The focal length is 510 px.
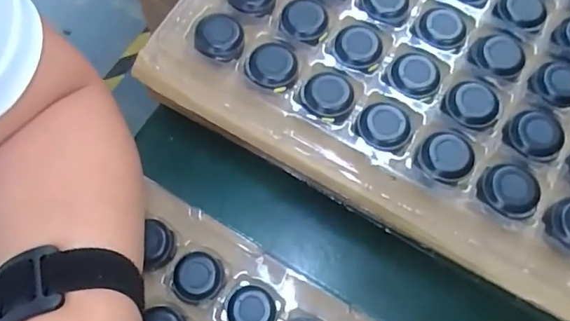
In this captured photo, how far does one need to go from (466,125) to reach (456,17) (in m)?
0.069

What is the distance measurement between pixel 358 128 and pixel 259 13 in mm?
93

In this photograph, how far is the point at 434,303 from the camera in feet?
1.031

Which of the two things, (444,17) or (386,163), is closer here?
(386,163)

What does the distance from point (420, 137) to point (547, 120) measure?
7.1 centimetres

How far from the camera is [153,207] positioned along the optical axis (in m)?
0.313

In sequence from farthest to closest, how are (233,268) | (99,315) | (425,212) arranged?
(233,268), (425,212), (99,315)

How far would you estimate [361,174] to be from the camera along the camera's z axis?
28.4cm

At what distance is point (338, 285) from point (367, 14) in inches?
6.52

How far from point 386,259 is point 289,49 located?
0.142 metres

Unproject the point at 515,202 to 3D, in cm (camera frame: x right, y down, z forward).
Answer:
(11.8, 2.1, 27.2)

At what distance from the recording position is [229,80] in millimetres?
295

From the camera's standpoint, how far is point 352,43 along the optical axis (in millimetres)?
303

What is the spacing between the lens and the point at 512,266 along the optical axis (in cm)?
27.2

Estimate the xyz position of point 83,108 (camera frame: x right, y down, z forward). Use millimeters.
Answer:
(-115, -29, 286)

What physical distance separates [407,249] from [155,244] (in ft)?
0.511

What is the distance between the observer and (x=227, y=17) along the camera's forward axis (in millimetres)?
306

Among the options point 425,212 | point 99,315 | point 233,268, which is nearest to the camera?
point 99,315

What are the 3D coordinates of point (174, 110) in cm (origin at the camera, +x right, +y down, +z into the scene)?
(-7.6, -3.4, 34.8)

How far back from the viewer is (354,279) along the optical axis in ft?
1.041

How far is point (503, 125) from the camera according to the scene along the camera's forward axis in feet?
0.960
